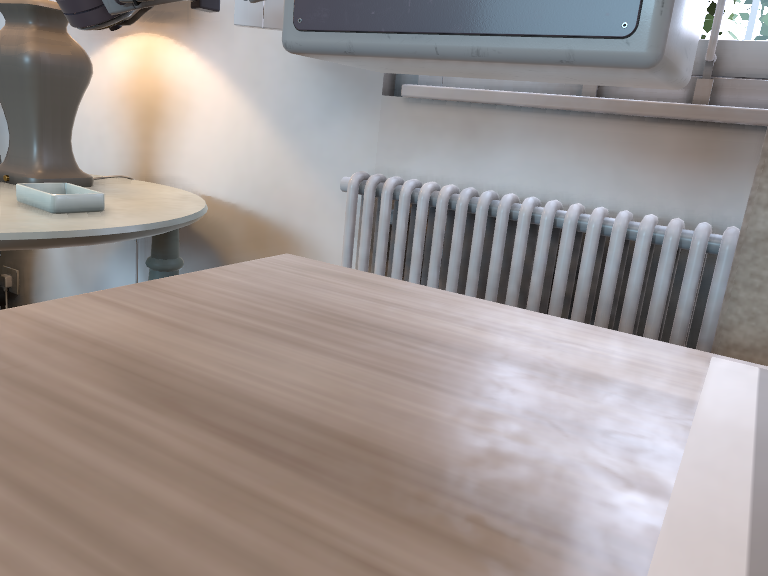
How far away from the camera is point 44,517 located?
0.752 feet

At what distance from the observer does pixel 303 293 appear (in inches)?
21.38

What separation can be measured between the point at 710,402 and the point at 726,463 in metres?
0.08

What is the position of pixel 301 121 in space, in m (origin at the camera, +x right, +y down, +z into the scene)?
(-0.185, -0.374, 1.446)

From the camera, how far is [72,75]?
1399 millimetres

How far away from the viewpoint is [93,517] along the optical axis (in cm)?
23.2

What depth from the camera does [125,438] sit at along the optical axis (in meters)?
0.29

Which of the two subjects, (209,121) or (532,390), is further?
(209,121)

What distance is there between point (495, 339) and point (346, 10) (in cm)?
27.1

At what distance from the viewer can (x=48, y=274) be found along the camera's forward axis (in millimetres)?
2041

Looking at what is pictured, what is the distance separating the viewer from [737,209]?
40.96 inches

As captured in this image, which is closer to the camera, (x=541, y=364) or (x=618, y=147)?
(x=541, y=364)

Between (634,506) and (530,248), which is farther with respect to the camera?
(530,248)

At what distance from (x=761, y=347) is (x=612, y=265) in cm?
35.1

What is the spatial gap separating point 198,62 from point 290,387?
4.642ft

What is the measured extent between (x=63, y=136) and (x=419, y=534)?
1483 mm

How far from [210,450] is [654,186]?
1.00 meters

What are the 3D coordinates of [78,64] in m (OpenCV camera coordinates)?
(-0.666, -0.487, 1.403)

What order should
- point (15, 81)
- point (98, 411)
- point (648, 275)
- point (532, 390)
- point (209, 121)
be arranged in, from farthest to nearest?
point (209, 121), point (15, 81), point (648, 275), point (532, 390), point (98, 411)

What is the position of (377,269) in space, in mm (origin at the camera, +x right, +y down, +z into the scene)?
(-13, -37, 1285)

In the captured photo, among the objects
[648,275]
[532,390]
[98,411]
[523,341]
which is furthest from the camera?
[648,275]

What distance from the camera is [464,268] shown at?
124.9 centimetres

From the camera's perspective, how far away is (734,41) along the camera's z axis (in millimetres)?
1033
